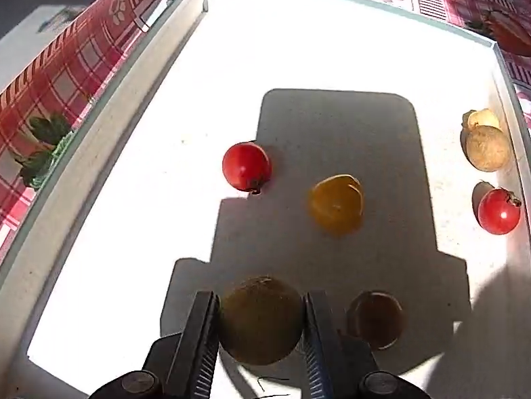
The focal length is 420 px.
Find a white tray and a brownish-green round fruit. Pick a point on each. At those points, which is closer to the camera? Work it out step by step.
White tray: at (524, 146), depth ≈ 18.7 cm
Brownish-green round fruit: at (260, 319), depth ≈ 10.6 cm
Depths: 10.6 < 18.7
Closer to the camera: brownish-green round fruit
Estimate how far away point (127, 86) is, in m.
0.192
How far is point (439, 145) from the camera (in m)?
0.219
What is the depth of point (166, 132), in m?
0.206
